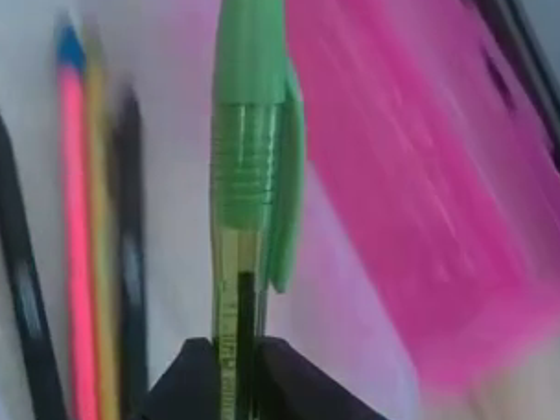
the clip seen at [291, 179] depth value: 10.0 centimeters
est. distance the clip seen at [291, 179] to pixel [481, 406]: 21.8 centimeters
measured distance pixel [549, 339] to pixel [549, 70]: 14.2 centimeters
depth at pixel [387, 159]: 29.7 centimeters
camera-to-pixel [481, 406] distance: 27.7 centimeters
